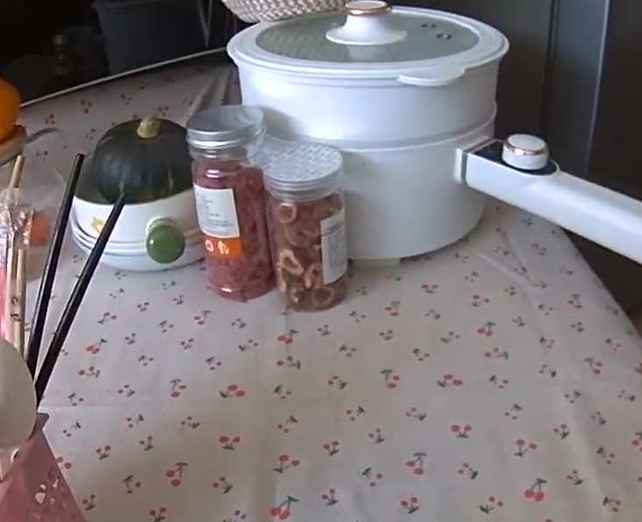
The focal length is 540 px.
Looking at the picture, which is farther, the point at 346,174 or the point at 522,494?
the point at 346,174

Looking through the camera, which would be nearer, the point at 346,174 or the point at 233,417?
the point at 233,417

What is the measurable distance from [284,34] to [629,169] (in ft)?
1.565

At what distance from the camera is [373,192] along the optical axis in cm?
50.9

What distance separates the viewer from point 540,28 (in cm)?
68.2

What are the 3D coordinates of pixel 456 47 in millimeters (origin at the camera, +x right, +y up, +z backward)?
(110, 180, -512)

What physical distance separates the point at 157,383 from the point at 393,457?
0.181 meters

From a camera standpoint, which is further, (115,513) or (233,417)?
(233,417)

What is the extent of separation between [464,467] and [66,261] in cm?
42.1

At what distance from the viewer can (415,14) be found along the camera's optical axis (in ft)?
1.980

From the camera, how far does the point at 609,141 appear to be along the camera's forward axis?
703 millimetres

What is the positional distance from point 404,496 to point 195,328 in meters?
0.223

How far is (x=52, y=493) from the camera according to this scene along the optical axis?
11.79 inches

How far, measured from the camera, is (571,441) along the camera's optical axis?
389mm

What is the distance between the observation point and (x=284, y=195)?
0.462 m

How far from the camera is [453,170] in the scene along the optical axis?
0.518 metres

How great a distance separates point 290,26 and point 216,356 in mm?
310

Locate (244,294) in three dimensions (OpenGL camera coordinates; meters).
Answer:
(-0.063, -0.027, -0.533)

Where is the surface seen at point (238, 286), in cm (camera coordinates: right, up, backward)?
(-6.8, -2.1, -52.9)

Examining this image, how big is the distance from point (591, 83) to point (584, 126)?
5.1 cm

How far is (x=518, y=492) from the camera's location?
35.9 cm

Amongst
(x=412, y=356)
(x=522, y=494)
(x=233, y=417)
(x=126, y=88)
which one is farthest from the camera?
(x=126, y=88)

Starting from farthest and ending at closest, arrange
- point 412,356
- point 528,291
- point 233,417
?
point 528,291
point 412,356
point 233,417
